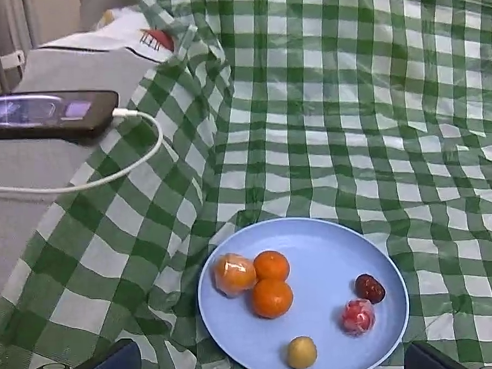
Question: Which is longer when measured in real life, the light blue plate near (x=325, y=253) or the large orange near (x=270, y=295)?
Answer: The light blue plate.

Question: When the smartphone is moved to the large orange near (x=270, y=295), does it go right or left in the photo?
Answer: Right.

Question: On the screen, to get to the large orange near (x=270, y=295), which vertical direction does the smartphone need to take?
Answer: Down.

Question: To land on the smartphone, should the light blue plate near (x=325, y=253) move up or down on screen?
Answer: Up.

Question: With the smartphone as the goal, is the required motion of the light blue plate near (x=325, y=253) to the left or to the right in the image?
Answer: Left.

